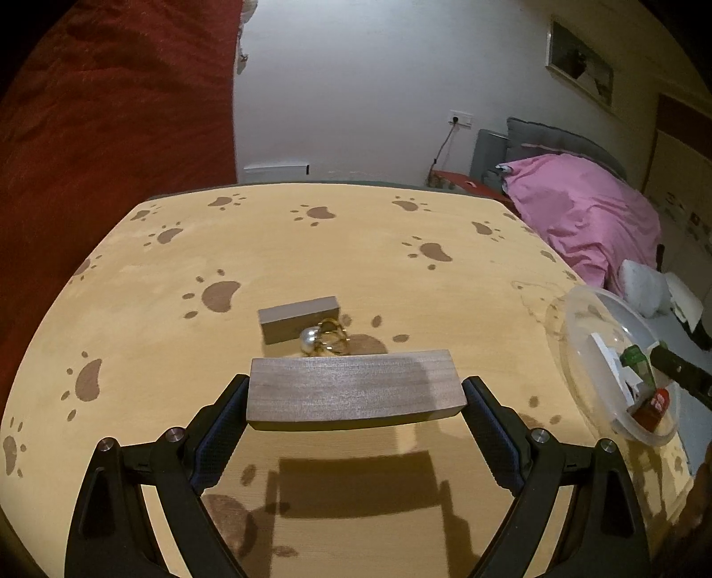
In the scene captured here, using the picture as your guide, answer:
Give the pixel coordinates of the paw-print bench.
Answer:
[356, 248]

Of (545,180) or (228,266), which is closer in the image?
(228,266)

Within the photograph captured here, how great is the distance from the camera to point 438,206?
0.44 m

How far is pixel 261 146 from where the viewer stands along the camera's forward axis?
1.38 meters

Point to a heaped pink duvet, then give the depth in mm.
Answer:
[582,214], 880 mm

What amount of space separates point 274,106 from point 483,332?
5.350 feet

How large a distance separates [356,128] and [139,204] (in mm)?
1378

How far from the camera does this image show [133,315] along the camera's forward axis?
0.662 ft

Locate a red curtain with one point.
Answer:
(111,110)

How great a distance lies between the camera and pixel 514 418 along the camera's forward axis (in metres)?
0.08

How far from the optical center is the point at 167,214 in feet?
1.18

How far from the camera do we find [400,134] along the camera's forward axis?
145.5 cm

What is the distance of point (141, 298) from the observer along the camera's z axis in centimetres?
22.0

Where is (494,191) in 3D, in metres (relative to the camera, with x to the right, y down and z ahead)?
(0.816, -0.660, 1.395)

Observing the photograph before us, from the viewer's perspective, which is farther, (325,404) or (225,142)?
(225,142)

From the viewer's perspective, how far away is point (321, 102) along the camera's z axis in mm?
1264

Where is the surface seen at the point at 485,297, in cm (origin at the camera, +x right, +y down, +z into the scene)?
(13.7, -0.5, 27.2)

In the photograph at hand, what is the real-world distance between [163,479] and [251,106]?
173.2 centimetres

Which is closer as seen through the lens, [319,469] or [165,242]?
[319,469]

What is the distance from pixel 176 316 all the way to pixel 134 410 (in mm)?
97
